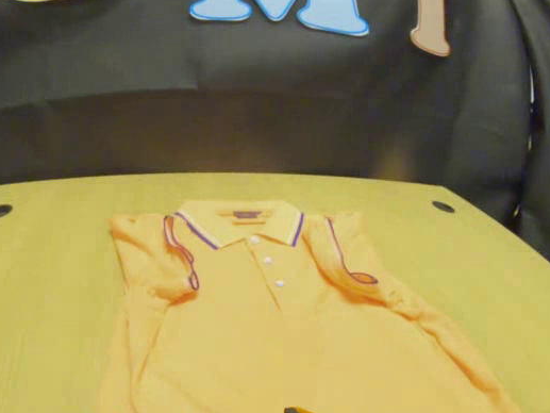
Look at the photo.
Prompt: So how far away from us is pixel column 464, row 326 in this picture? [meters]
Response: 0.331m

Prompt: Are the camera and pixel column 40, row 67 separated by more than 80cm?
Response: No

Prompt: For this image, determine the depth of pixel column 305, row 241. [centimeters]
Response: 44.4cm

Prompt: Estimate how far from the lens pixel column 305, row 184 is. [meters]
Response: 0.689m

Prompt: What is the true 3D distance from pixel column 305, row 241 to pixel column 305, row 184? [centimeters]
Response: 26.7cm

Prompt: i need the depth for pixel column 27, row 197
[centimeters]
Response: 50.8cm

